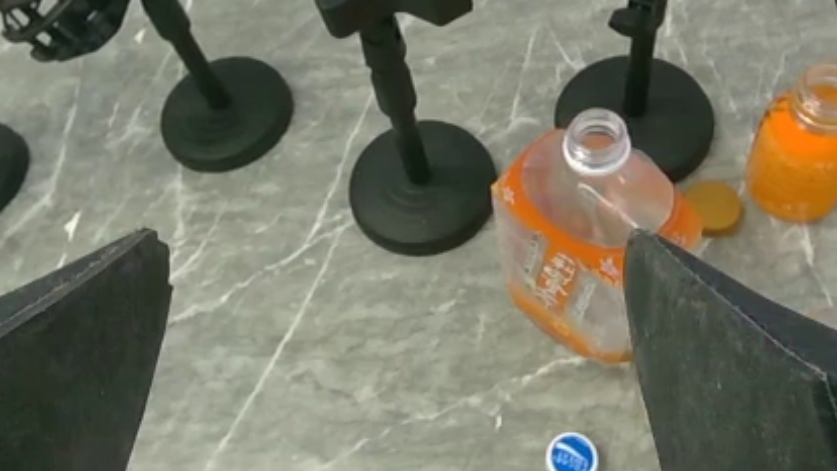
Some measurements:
How far is the bottle cap at x=573, y=453 from where the fingertips are in cm? Spell it out.
Thirty-six centimetres.
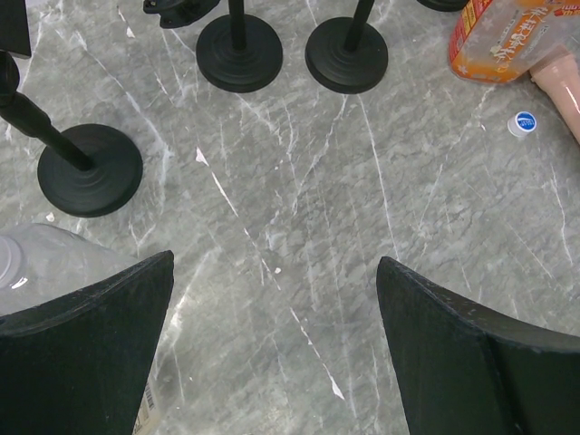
How far is the bottle at x=500, y=38 from where the fingertips are in cm? Spell it out.
Forty-three centimetres.
